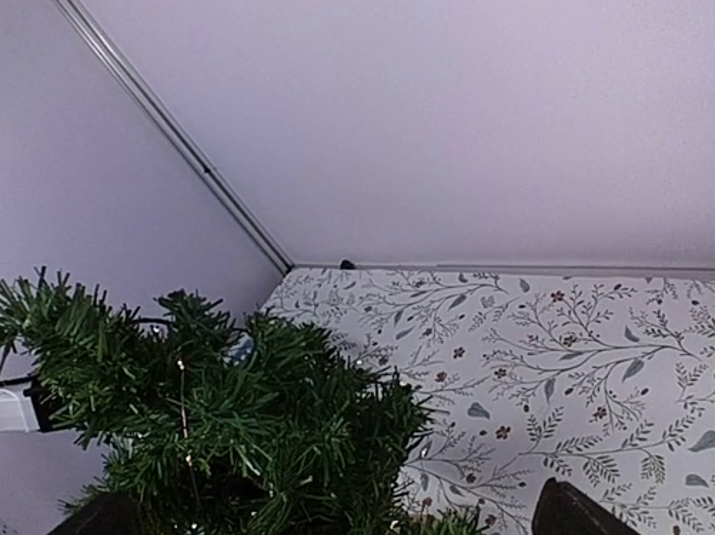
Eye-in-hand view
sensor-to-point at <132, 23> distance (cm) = 72.0
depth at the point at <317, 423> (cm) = 21.8
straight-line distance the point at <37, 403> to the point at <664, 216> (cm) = 74.9
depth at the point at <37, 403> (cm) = 46.0
